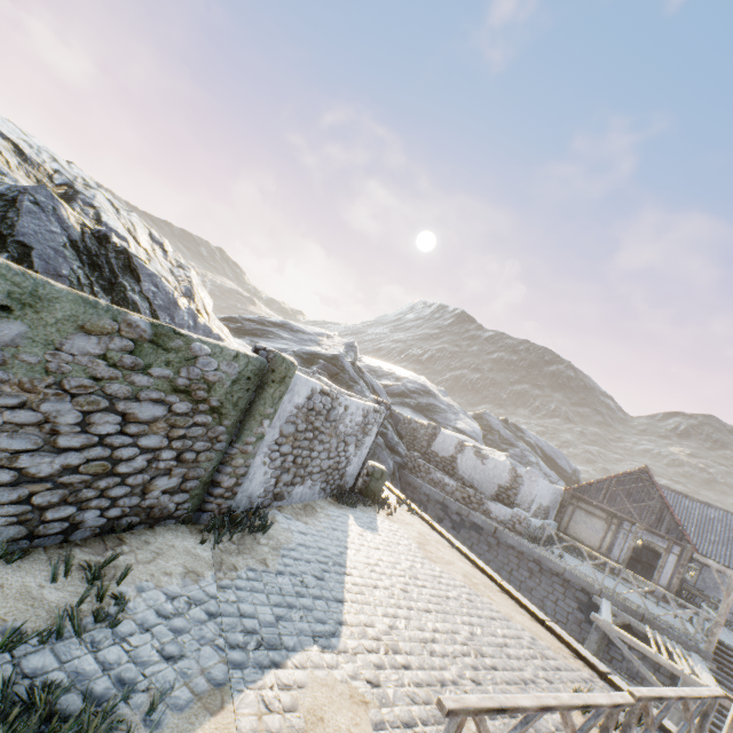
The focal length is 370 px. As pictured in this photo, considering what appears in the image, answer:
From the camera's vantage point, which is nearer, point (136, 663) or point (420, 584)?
point (136, 663)

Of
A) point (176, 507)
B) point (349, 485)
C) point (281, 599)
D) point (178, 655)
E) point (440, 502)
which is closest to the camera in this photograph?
point (178, 655)

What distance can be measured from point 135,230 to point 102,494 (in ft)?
38.2

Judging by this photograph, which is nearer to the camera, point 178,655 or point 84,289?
point 178,655

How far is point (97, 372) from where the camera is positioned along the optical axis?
164 inches

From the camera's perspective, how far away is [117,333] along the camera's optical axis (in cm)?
418

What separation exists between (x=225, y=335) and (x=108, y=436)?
10.8m

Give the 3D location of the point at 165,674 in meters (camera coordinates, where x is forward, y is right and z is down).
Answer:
(3.53, -1.93, 2.96)

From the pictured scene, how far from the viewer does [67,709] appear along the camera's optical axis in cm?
290

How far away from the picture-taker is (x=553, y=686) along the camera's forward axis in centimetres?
638

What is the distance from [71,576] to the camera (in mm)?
4109

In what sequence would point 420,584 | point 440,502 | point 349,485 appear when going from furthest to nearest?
point 440,502 > point 349,485 > point 420,584

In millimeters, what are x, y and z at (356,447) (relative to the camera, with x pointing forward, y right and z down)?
(11078, -294, 2441)

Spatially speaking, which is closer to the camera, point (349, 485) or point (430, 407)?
point (349, 485)

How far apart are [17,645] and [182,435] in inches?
107

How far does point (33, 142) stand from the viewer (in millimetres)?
12867

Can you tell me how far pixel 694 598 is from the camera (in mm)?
21344

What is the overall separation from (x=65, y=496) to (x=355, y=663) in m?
4.16

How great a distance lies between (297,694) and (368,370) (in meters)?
30.6

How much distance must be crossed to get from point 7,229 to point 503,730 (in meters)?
10.2

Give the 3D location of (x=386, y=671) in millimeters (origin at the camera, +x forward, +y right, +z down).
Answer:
(4887, 267, 4070)

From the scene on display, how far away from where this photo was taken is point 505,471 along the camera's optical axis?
19.6 metres

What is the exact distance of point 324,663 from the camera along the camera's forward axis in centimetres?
454
